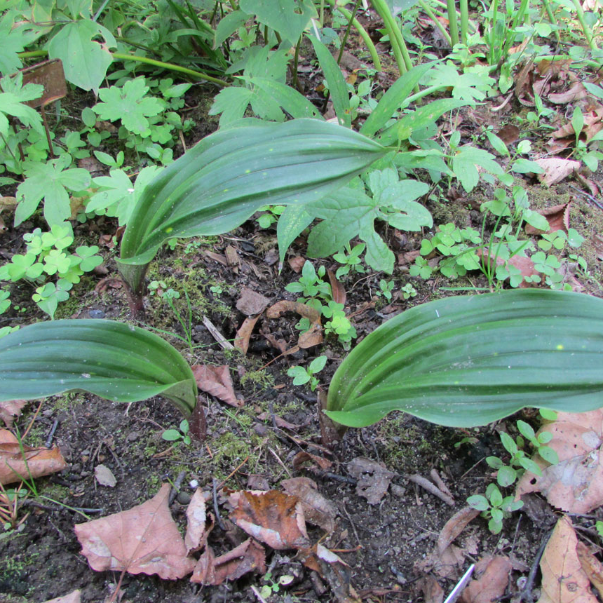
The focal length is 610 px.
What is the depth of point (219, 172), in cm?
35.1
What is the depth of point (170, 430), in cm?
36.0
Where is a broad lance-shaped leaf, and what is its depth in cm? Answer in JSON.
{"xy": [507, 358], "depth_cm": 29.8}
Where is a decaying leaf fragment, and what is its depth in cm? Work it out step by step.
Location: (137, 541)
Opposite edges: (77, 538), (184, 543)
Apparent span = √((184 - 77)² + (543 - 538)²) = 107 px
Real span ≈ 5.6 cm
Distance = focal length · real span / apparent span = 610 · 5.6 / 107 = 31.9 cm
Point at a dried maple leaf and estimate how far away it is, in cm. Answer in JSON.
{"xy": [1, 457], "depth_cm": 35.0}
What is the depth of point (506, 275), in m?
0.433
